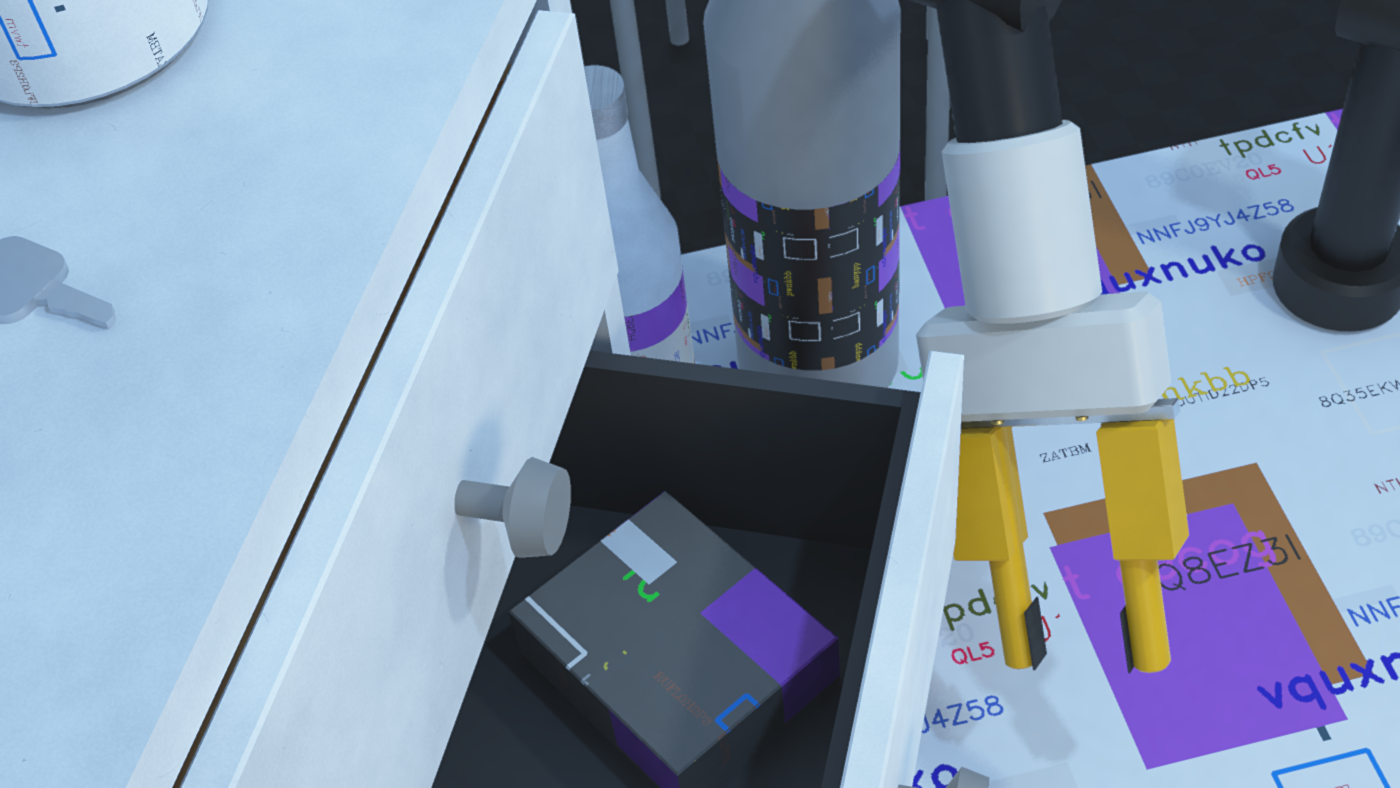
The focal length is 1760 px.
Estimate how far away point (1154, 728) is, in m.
0.805
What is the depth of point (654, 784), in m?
0.635
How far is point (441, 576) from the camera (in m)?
0.480
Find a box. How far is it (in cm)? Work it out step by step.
Pixel: (676, 647)
Edges: (585, 553), (773, 738)
Span in the image = sqrt((773 - 585)**2 + (738 - 553)**2) = 264 px
Actual span ~ 9.9 cm
Depth = focal length * actual span / span in the image = 1760 * 9.9 / 264 = 66.0 cm
